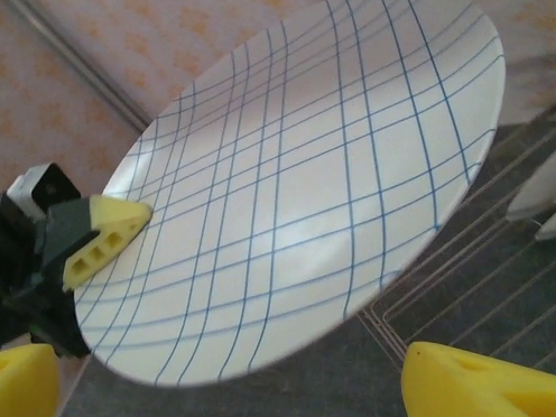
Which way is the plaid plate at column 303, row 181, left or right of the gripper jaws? Right.
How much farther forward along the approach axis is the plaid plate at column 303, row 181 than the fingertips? About 11.8cm.
